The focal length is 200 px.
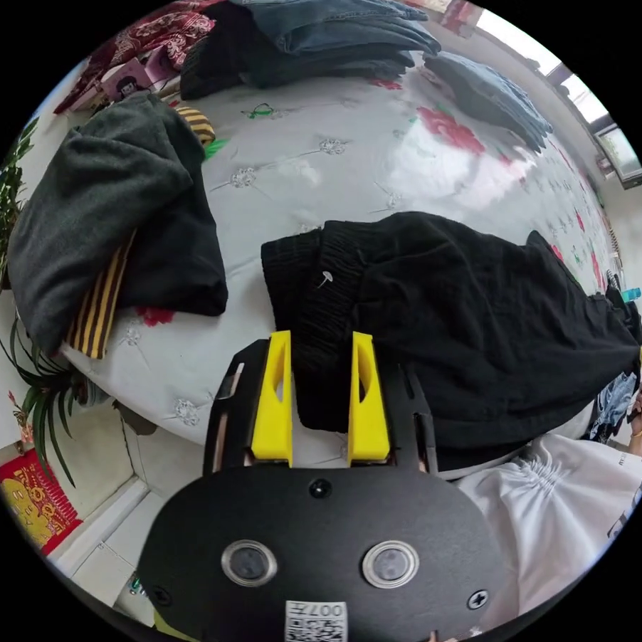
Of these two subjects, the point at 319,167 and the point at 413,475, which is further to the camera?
the point at 319,167

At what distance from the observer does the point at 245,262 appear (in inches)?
7.84

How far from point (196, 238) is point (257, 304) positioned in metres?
0.095

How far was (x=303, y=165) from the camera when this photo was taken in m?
0.208

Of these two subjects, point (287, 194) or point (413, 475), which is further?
point (287, 194)

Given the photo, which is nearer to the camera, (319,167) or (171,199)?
(171,199)

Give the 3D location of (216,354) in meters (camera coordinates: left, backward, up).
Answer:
(0.110, -0.191, -0.034)

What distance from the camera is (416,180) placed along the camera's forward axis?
214 mm

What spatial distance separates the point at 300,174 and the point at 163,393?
30.8 centimetres

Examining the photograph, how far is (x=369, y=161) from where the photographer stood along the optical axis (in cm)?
21.2

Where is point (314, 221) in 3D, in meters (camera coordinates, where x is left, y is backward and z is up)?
(0.008, -0.206, 0.109)

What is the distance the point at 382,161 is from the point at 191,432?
0.421 m

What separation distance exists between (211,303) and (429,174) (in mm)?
325

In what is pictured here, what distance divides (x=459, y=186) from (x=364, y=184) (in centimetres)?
15.8

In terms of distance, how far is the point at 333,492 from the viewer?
0.042 m

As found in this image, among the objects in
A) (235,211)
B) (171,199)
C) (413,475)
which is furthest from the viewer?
(235,211)

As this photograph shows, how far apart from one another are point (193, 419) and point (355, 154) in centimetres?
38.5

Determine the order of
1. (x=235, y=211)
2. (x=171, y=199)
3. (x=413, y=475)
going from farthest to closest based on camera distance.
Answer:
(x=235, y=211) → (x=171, y=199) → (x=413, y=475)

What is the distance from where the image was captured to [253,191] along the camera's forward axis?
20.2cm

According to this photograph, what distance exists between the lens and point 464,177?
21.9cm

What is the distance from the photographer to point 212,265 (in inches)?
6.58

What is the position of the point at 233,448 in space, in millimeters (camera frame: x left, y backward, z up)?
(31, -58, -45)

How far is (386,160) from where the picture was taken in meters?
0.213
